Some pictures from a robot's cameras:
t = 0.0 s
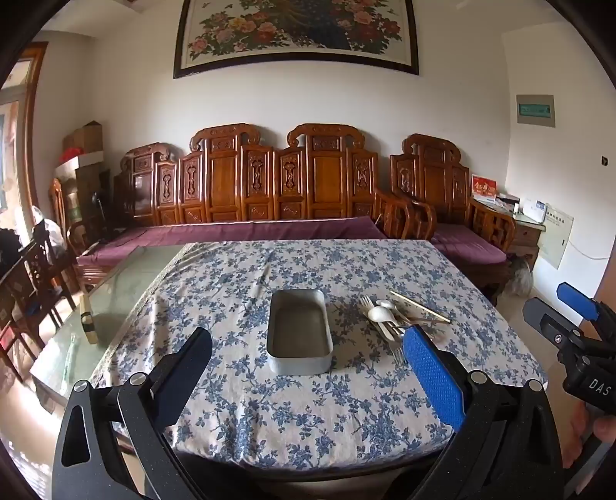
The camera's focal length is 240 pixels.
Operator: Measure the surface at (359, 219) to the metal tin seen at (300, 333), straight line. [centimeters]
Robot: Around 117.2 cm.
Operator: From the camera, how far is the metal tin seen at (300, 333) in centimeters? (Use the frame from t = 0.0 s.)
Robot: I'd say 51.1 cm.
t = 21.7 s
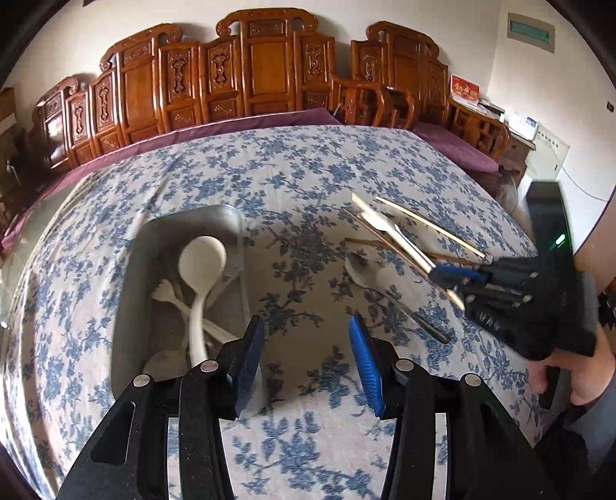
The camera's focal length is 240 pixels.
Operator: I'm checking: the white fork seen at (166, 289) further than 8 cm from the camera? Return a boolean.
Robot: True
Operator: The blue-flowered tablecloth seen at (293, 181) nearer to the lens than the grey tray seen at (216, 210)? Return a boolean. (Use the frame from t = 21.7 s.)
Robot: False
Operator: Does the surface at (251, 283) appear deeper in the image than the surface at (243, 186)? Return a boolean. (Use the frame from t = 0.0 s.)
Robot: False
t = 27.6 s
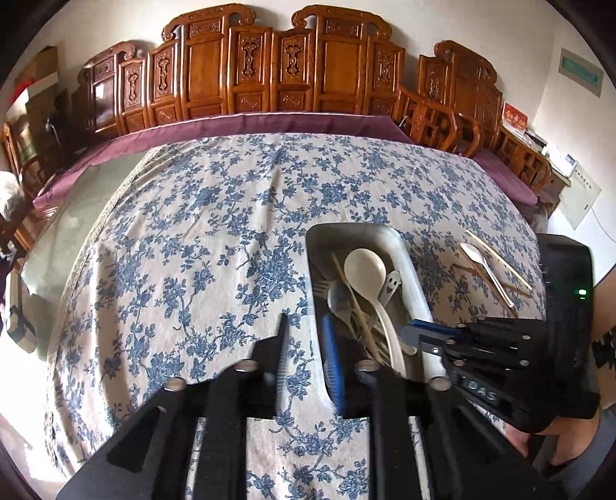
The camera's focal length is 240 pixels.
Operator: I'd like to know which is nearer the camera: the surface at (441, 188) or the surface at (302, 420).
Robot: The surface at (302, 420) is closer.
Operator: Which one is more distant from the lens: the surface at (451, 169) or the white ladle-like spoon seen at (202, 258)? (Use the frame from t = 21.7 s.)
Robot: It's the surface at (451, 169).
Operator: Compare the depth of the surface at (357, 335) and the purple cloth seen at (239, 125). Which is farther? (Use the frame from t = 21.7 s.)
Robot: The purple cloth seen at (239, 125) is the more distant one.
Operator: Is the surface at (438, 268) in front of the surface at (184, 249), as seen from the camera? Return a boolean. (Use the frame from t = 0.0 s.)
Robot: True
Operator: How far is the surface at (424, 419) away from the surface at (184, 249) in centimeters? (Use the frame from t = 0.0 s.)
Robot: Estimated: 98.1 cm.
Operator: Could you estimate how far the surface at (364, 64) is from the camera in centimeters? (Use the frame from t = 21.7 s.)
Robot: Depth: 95.1 cm.
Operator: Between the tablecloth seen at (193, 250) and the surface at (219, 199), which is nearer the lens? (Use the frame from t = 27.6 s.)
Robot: The tablecloth seen at (193, 250) is closer.
